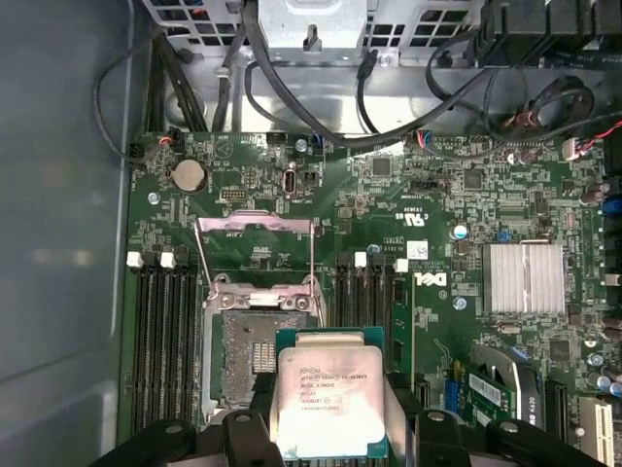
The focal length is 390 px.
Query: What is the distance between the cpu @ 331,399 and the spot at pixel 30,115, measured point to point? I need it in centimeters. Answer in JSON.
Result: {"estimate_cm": 17.4}
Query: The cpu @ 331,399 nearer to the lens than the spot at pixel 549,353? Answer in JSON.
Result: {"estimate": true}
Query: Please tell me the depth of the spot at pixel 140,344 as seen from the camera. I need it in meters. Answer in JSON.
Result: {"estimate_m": 0.238}
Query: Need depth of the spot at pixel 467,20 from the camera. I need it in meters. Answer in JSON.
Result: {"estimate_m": 0.230}
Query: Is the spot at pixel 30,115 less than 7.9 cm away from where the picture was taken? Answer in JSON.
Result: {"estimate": false}
